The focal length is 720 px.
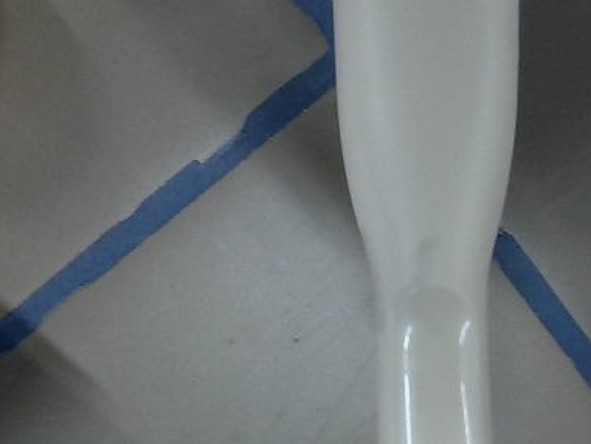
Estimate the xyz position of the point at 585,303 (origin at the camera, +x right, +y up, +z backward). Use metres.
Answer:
(0.094, -0.026, -0.225)

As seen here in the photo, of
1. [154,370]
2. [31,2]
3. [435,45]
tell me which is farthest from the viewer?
[154,370]

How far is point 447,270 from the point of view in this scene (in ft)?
0.432

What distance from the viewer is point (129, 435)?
0.252m

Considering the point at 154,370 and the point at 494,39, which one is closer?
the point at 494,39

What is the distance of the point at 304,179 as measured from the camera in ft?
0.747

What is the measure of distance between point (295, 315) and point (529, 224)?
0.266 ft

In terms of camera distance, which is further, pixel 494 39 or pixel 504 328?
pixel 504 328

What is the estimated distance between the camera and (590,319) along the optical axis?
0.226m

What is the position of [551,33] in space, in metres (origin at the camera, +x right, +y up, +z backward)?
(0.075, 0.056, -0.211)

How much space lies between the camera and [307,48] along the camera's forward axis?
220 mm

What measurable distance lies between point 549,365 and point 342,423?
2.88 inches

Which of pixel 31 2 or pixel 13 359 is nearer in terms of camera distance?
pixel 31 2

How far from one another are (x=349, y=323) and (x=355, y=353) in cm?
1.1

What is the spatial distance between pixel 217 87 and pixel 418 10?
0.101 metres

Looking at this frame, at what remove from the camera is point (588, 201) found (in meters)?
0.219

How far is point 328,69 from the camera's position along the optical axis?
220 mm

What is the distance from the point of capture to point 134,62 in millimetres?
227

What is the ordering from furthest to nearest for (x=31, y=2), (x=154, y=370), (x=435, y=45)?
(x=154, y=370) → (x=31, y=2) → (x=435, y=45)

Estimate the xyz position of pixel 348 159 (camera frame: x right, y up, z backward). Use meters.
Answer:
(0.011, 0.013, -0.147)

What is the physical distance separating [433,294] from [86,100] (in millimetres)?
141

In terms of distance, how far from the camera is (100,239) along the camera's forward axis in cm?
23.9

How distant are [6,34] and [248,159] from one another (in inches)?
3.10
